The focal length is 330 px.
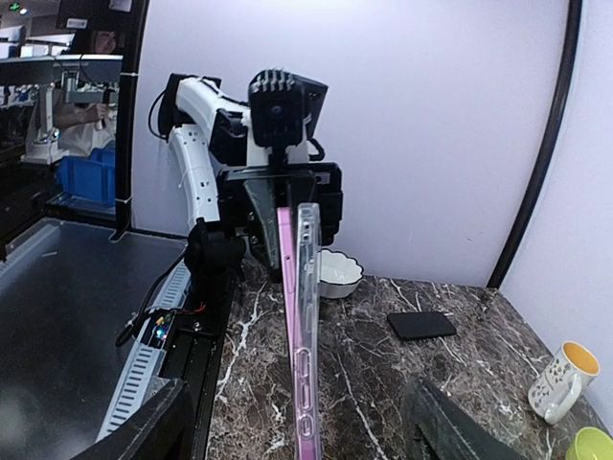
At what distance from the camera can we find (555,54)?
0.59m

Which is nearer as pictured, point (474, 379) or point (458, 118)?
point (474, 379)

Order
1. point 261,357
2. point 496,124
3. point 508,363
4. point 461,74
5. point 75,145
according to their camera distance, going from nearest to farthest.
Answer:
point 261,357 → point 508,363 → point 461,74 → point 496,124 → point 75,145

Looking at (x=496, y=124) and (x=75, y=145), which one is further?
(x=75, y=145)

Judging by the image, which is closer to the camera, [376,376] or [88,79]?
[376,376]

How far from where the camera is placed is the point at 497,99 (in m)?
0.64

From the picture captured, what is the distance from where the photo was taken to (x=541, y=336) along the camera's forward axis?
628 millimetres

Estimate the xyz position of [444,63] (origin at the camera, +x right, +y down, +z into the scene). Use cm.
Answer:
(32.5, -36.7, 60.9)

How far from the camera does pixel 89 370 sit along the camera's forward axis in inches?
13.94

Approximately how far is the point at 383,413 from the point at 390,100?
0.59 m

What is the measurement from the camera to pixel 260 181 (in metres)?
0.24

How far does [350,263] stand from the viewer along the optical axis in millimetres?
703

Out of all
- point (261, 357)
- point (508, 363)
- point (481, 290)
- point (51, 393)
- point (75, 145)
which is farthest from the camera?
point (75, 145)

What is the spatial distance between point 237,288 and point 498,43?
80.6cm

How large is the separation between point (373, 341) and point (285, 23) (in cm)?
62.3

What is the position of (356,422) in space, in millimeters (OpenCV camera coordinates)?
(79, 254, 381)

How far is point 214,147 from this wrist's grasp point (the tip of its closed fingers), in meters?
0.34

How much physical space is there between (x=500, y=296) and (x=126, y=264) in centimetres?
90.9

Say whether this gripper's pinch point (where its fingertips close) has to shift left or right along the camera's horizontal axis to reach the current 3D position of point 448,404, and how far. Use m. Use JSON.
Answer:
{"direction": "right", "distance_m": 0.040}

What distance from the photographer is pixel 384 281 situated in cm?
73.5

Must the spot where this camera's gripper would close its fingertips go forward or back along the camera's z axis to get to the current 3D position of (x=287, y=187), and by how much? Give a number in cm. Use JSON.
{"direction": "forward", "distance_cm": 14.2}

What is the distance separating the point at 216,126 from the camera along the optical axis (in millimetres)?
374

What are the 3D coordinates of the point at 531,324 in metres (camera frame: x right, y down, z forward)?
(0.604, 0.242, 0.676)

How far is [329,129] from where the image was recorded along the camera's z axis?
26.11 inches

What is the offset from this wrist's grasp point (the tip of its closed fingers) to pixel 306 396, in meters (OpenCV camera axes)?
(0.004, 0.021, 0.038)

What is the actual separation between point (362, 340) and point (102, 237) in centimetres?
59.6
